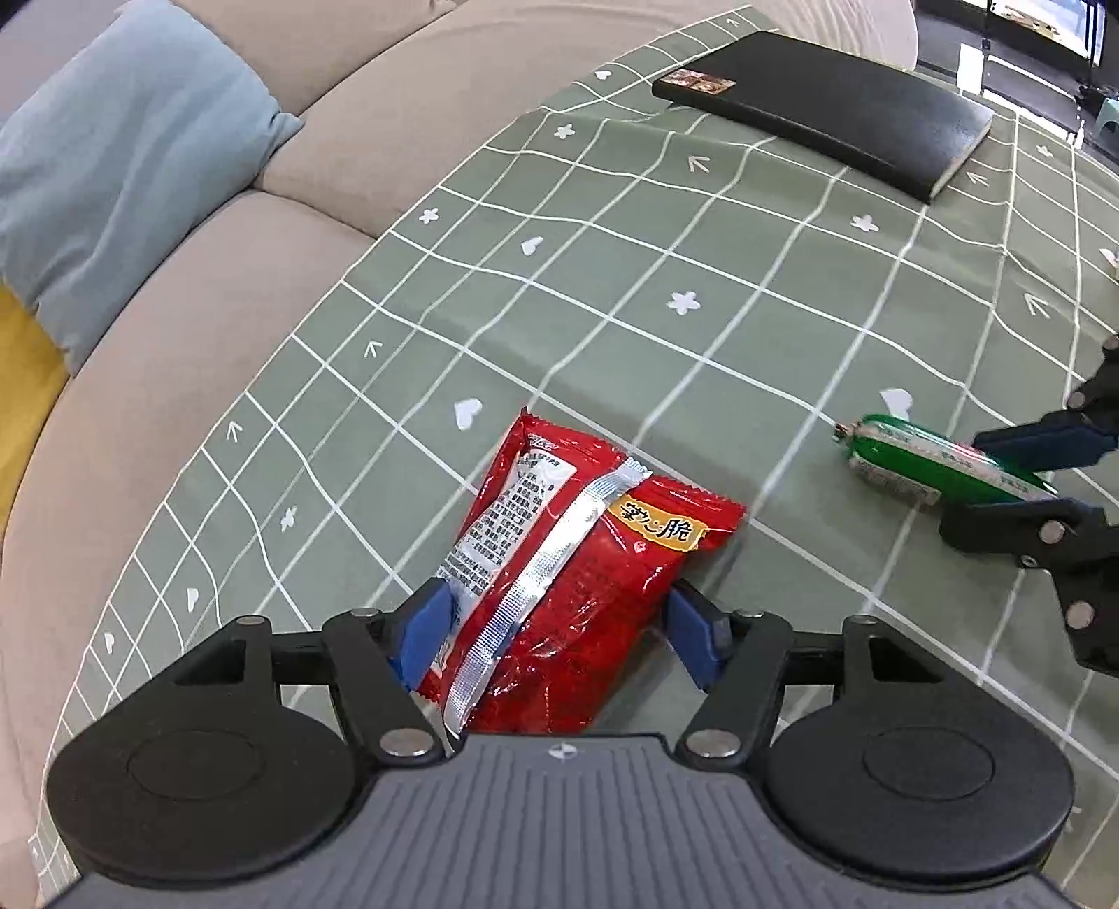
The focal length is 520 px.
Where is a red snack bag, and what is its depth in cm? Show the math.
Pixel: (573, 544)
Endpoints: (454, 548), (636, 639)
Size in the image = √((636 - 454)² + (639 - 548)²) = 203 px
Actual size ≈ 5.8 cm
Depth = focal length × actual size / size in the image = 520 × 5.8 / 203 = 14.9 cm
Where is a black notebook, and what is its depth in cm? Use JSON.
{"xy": [907, 131], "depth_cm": 20.0}
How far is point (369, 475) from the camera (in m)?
0.219
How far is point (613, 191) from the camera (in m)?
0.251
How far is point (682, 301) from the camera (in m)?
0.206
